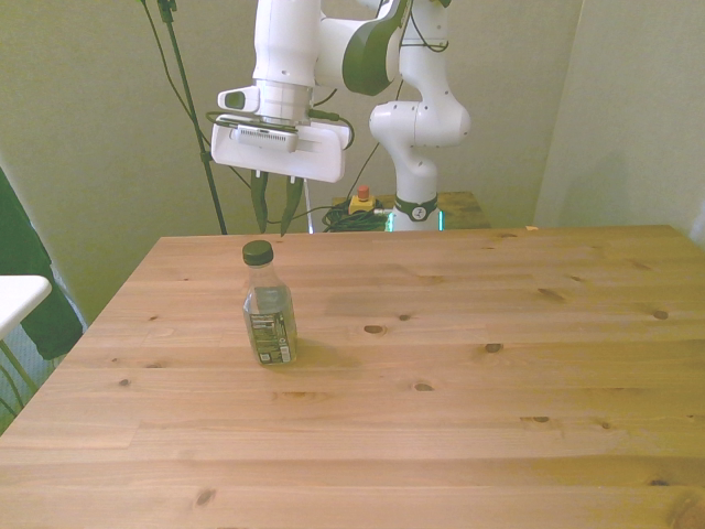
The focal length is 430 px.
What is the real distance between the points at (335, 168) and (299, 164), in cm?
5.4
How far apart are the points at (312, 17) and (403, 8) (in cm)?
17.4
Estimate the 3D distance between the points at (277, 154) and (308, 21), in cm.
17.7
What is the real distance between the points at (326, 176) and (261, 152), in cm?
10.1
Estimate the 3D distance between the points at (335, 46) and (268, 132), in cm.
15.1
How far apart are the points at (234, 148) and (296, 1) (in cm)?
21.1
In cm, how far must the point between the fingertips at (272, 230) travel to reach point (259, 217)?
3.0
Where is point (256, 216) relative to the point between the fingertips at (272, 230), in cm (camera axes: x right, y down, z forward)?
-2.3, -2.1, -1.5
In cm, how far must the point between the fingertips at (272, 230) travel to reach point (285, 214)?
4.2
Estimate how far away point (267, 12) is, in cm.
54.2
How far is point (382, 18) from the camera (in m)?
0.615
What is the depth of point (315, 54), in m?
0.584
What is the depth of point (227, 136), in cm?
62.8
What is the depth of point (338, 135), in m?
0.601
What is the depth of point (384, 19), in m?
0.602
